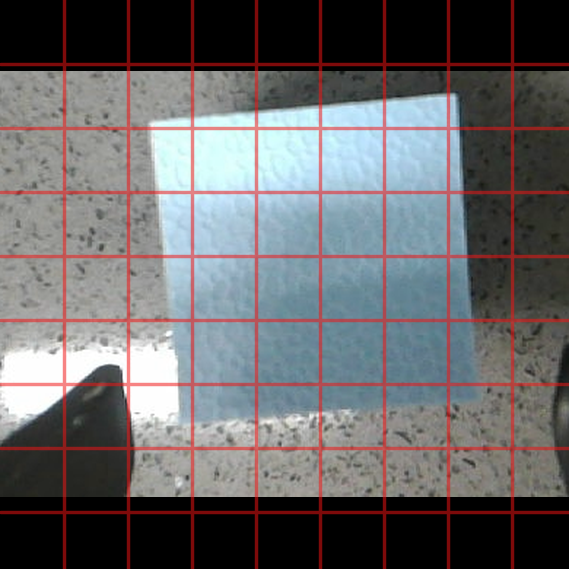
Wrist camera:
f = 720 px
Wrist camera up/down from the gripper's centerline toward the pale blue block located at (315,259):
Up
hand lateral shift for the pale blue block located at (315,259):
0.7 cm left
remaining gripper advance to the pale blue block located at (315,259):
3.2 cm
